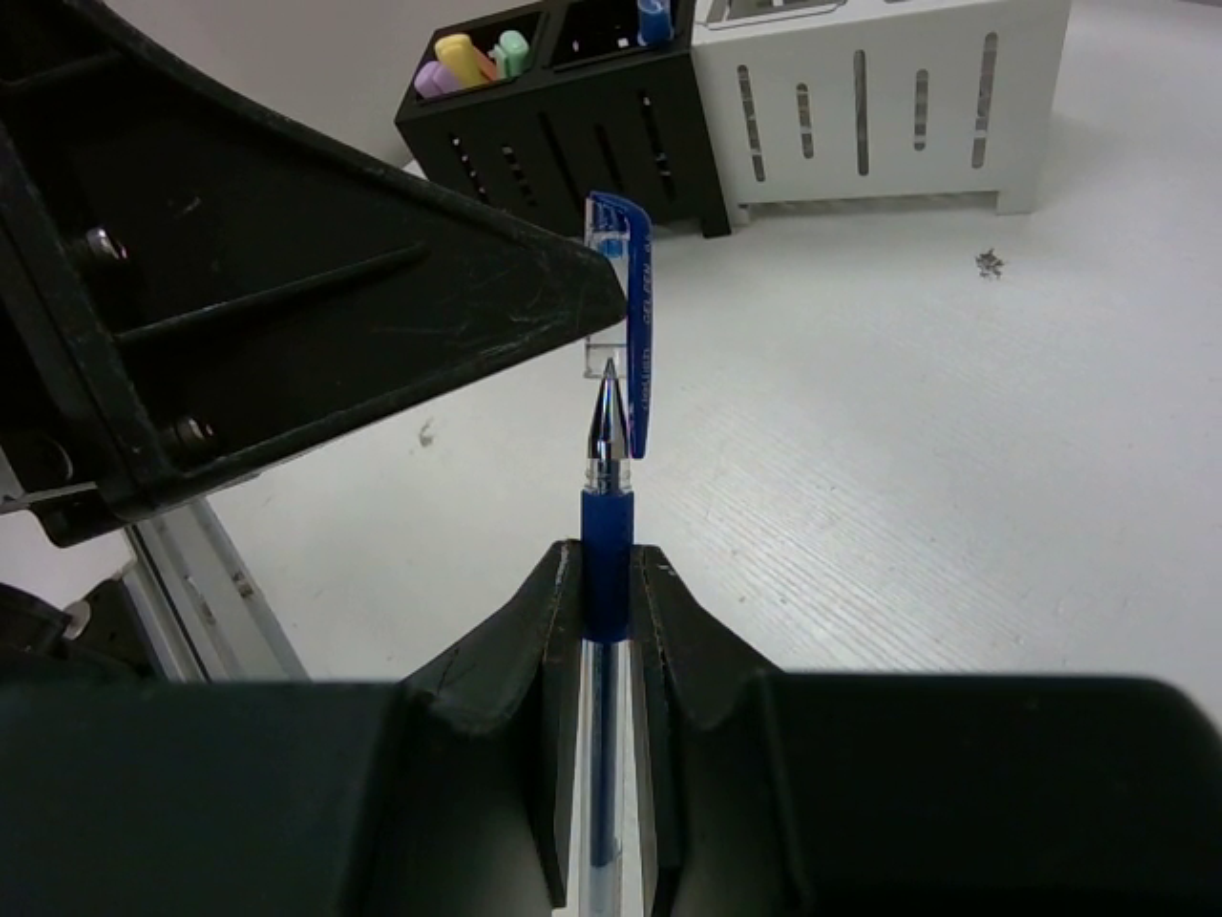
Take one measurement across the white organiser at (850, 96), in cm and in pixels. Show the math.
Real span ≈ 17.9 cm
Edges: (705, 106), (1049, 106)
Span in the image = 1049 - 705 = 344 px
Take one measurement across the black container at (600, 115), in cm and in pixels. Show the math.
Real span ≈ 18.7 cm
Edges: (396, 118), (703, 118)
Span in the image = 703 - 396 = 307 px
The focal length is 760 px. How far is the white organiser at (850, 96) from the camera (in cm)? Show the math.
Distance = focal length · real span / span in the image = 760 · 17.9 / 344 = 39.5 cm
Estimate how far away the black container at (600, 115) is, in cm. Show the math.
Distance = focal length · real span / span in the image = 760 · 18.7 / 307 = 46.3 cm
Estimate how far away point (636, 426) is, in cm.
14.7
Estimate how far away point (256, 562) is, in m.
0.48
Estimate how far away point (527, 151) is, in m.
0.47
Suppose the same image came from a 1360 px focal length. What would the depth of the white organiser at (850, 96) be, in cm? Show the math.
Distance = focal length · real span / span in the image = 1360 · 17.9 / 344 = 70.8 cm
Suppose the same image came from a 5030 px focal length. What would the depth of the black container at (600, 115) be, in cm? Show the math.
Distance = focal length · real span / span in the image = 5030 · 18.7 / 307 = 306.4 cm
